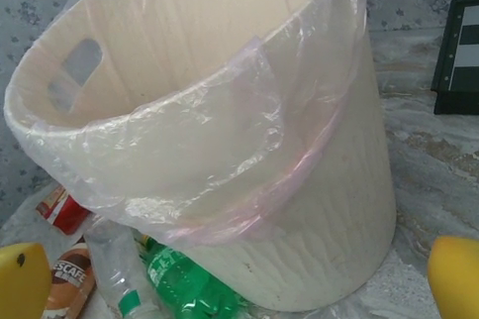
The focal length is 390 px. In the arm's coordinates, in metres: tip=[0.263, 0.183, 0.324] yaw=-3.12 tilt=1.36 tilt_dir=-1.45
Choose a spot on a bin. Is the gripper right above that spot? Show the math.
Bin: pixel (333, 171)
Spot straight below the gripper: below the picture
Error right in the picture ~ 0.015 m
Error up in the picture ~ 0.118 m
Picture right, in the arm's axes = (cos(yaw), sin(yaw)) = (cos(-3.12), sin(-3.12)) = (-1.000, -0.022)
Picture up, in the arm's axes = (-sin(yaw), cos(yaw)) = (0.022, -1.000)
Move = error right * picture right + error up * picture up = 0.015 * (-1.000, -0.022) + 0.118 * (0.022, -1.000) = (-0.012, -0.118) m
Target = tip + move = (0.263, 0.183) + (-0.012, -0.118) = (0.251, 0.065) m
Length of the move = sqrt((-0.012)**2 + (-0.118)**2) = 0.119 m
Lined up (within 0.02 m)? 0.119 >= 0.02, so no
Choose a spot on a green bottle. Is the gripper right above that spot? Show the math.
Green bottle: pixel (189, 295)
Spot straight below the gripper: below the picture
Error right in the picture ~ -0.160 m
Error up in the picture ~ 0.129 m
Picture right, in the arm's axes = (cos(yaw), sin(yaw)) = (cos(-3.12), sin(-3.12)) = (-1.000, -0.022)
Picture up, in the arm's axes = (-sin(yaw), cos(yaw)) = (0.022, -1.000)
Move = error right * picture right + error up * picture up = -0.160 * (-1.000, -0.022) + 0.129 * (0.022, -1.000) = (0.163, -0.125) m
Target = tip + move = (0.263, 0.183) + (0.163, -0.125) = (0.426, 0.058) m
Length of the move = sqrt(0.163**2 + (-0.125)**2) = 0.205 m
Lined up (within 0.02 m)? 0.205 >= 0.02, so no
